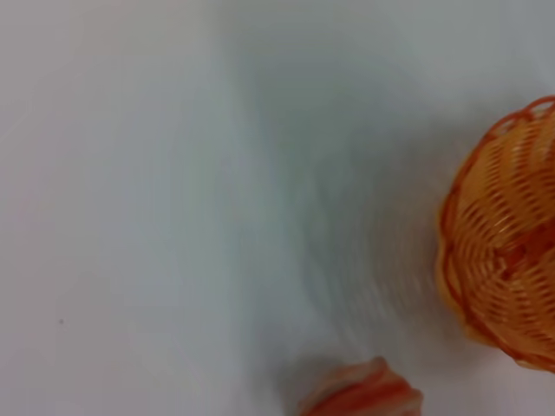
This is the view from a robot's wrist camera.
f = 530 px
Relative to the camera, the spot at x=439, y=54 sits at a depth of 327 millimeters.
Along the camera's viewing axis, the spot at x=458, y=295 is 251 millimeters out.
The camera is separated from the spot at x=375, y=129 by 293 millimeters.
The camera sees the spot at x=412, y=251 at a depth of 277 millimeters.
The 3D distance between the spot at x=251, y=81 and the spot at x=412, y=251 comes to 122 millimeters.
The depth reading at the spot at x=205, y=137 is 256 millimeters.
